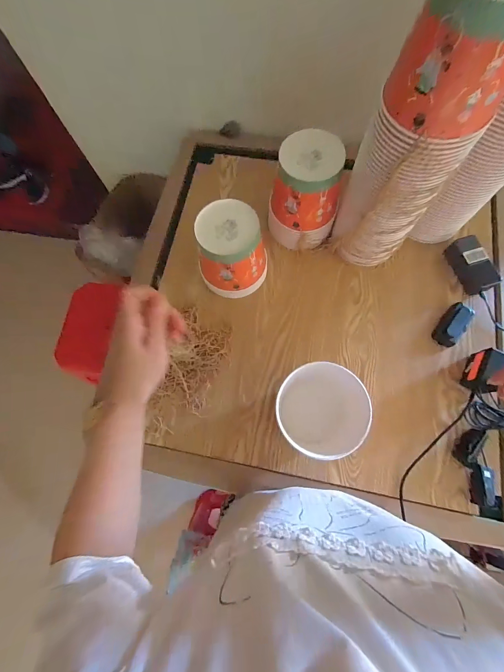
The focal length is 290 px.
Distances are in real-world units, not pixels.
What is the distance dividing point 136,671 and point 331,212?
28.76 inches

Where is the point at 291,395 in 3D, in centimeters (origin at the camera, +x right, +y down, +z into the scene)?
(8.4, 12.8, 62.3)

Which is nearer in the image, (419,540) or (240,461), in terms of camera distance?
(419,540)

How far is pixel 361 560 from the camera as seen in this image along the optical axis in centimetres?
26.3

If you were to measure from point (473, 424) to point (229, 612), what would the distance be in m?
0.603

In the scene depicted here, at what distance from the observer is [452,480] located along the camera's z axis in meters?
0.586

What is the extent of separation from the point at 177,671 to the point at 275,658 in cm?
7.0

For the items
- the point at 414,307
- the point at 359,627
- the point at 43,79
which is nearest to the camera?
the point at 359,627

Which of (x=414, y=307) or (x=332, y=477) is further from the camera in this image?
(x=414, y=307)

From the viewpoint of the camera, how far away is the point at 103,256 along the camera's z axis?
98.4 cm

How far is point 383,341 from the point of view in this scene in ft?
2.170

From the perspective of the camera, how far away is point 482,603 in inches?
8.82

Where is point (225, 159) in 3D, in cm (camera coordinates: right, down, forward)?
(-7.6, -50.4, 83.7)

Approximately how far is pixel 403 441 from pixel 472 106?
1.847 ft

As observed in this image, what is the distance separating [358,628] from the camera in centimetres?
20.1

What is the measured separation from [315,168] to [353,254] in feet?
0.691

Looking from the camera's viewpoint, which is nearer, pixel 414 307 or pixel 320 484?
pixel 320 484

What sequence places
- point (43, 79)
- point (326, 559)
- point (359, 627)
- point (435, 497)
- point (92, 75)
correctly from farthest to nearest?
point (92, 75)
point (43, 79)
point (435, 497)
point (326, 559)
point (359, 627)

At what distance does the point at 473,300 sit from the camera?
2.225 ft

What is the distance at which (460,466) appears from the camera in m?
0.591

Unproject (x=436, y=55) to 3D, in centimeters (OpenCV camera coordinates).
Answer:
(21.3, -32.4, 33.7)

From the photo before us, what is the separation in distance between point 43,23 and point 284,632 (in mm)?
1393

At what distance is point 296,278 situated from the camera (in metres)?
0.714
